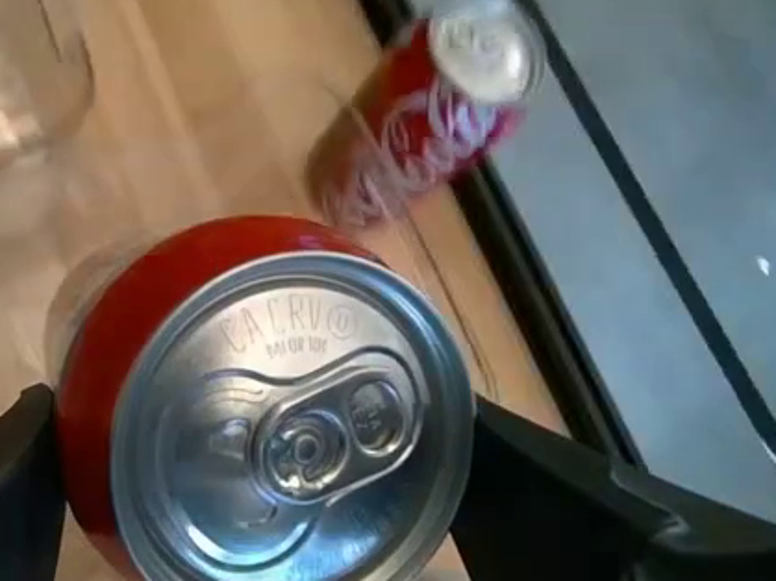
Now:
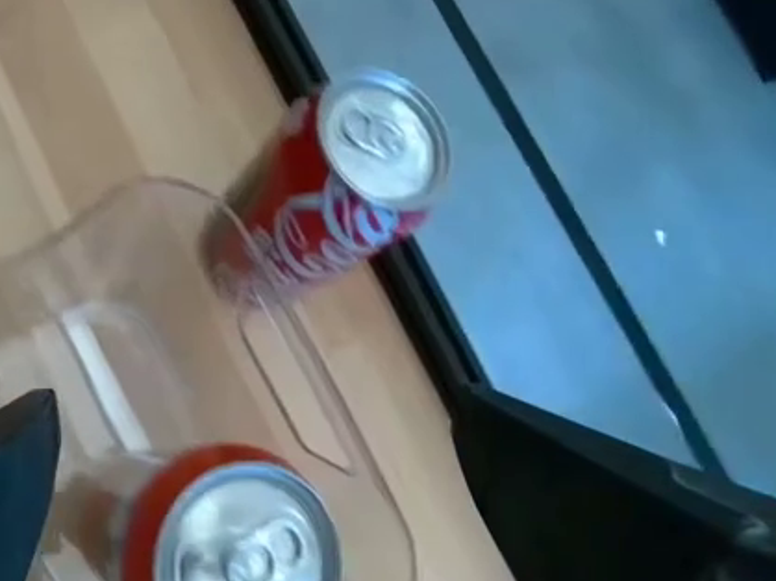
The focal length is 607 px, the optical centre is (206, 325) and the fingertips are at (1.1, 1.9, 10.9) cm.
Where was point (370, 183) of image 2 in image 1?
[472, 82]
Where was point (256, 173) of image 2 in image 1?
[365, 94]
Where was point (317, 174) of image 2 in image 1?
[425, 77]
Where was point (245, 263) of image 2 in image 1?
[347, 178]
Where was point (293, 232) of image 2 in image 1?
[398, 134]
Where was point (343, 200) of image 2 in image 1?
[447, 99]
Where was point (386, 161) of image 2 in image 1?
[486, 65]
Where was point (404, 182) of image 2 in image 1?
[502, 85]
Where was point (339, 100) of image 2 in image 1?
[447, 15]
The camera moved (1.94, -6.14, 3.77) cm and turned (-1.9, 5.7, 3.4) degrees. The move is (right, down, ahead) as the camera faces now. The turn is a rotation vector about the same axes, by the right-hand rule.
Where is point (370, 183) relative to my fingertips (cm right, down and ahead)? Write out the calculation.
Match in image 1: (472, 82)
Lens distortion: small
Without the rotation = (472, 82) rotated by (1.9, -5.7, -3.4) degrees = (391, 54)
Parallax in y = 54 - 183 = -129 px
Pixels from centre = 54 - 325 = -271 px
Depth = (focal length * move down - pixels from centre * move ahead) / parallax = (607 * (-6.14) - (-271) * 3.77) / (-129) = (-3726.98 - (-1021.67)) / (-129) = -2705.31 / (-129) = 21.0 cm
Right of the camera = (x - centre x) * depth / focal length = (370 - 206) * 21.0 / 607 = 5.7 cm
Down from the camera = (y - centre y) * depth / focal length = (183 - 325) * 21.0 / 607 = -4.9 cm
From the fingertips = (right, down, depth) - fingertips = (5.7, -4.9, 21.0) - (1.1, 1.9, 10.9) = (4.6, -6.8, 10.1) cm
If I closed now, would that point be between the fingertips? no
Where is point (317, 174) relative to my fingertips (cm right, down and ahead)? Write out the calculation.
Match in image 1: (425, 77)
Lens distortion: small
Without the rotation = (425, 77) rotated by (1.9, -5.7, -3.4) degrees = (346, 50)
Parallax in y = 50 - 174 = -124 px
Pixels from centre = 50 - 325 = -275 px
Depth = (focal length * move down - pixels from centre * move ahead) / parallax = (607 * (-6.14) - (-275) * 3.77) / (-124) = (-3726.98 - (-1036.75)) / (-124) = -2690.23 / (-124) = 21.7 cm
Right of the camera = (x - centre x) * depth / focal length = (317 - 206) * 21.7 / 607 = 4.0 cm
Down from the camera = (y - centre y) * depth / focal length = (174 - 325) * 21.7 / 607 = -5.4 cm
From the fingertips = (right, down, depth) - fingertips = (4.0, -5.4, 21.7) - (1.1, 1.9, 10.9) = (2.9, -7.3, 10.8) cm
If I closed now, would that point be between the fingertips? no
